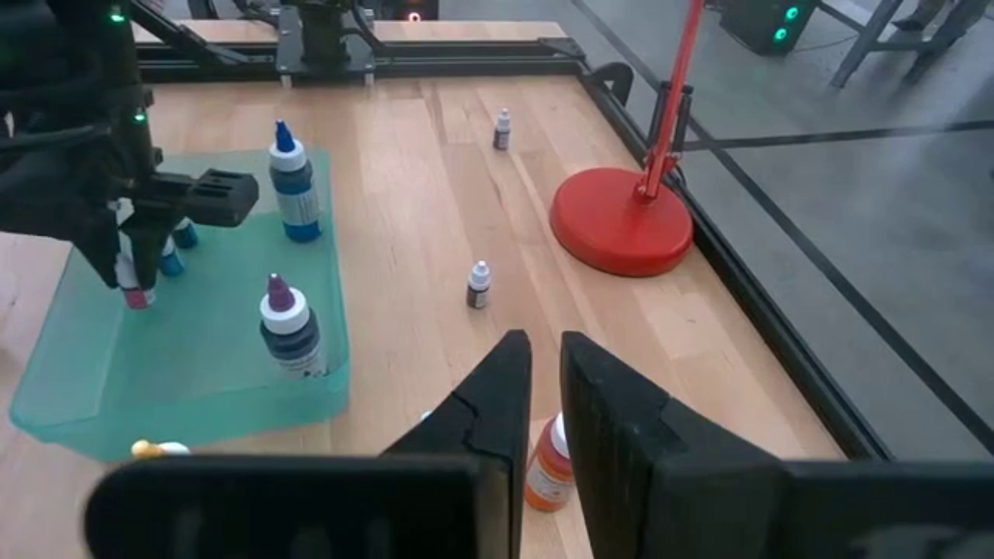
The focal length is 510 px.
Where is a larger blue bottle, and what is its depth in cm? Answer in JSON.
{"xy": [292, 177], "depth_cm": 42.2}
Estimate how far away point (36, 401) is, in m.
0.289
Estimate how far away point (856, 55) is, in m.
3.098
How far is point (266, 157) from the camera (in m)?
0.466
